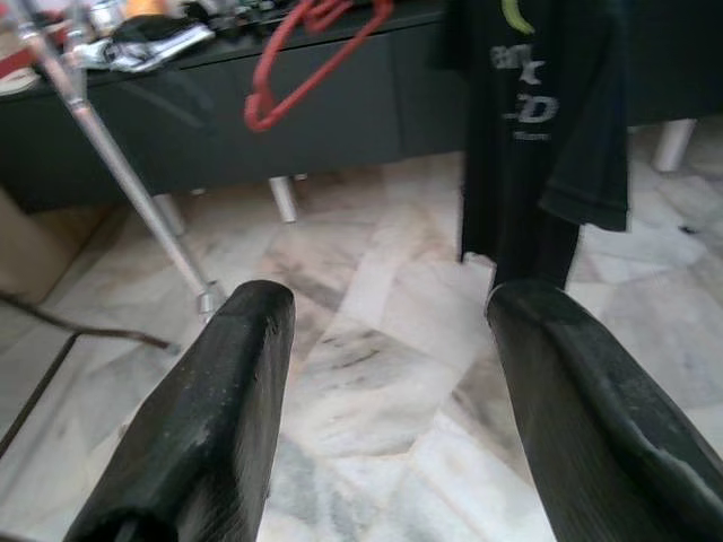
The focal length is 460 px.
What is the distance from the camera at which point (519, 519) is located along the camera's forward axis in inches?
29.12

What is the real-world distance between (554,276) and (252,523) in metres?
0.705

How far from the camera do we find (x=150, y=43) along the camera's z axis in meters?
1.047

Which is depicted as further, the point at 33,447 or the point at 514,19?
the point at 33,447

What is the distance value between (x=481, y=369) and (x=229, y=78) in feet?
2.803

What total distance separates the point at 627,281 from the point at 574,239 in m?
0.496

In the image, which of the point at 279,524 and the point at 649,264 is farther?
the point at 649,264

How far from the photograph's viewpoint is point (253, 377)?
0.212 ft

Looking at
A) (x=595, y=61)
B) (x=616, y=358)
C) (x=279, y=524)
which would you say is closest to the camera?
(x=616, y=358)

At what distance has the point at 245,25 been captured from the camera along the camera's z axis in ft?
3.551

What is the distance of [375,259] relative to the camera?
123.6cm

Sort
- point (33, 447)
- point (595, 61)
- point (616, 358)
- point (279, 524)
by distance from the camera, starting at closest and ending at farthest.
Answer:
1. point (616, 358)
2. point (595, 61)
3. point (279, 524)
4. point (33, 447)

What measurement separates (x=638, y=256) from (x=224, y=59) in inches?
41.83

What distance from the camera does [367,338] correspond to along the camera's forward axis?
1.051m

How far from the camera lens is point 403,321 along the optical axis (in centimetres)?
106.7

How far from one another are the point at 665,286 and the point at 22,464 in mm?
1443

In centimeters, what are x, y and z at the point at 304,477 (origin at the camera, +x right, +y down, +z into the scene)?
(-11.2, 38.5, 84.8)

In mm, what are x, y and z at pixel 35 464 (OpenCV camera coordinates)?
(-690, 406, 952)

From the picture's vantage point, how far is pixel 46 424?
102.5 cm

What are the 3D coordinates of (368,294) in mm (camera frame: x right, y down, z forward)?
(11, 58, 1148)

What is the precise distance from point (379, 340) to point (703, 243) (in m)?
0.803

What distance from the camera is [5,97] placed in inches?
42.51

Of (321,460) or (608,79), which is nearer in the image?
(608,79)
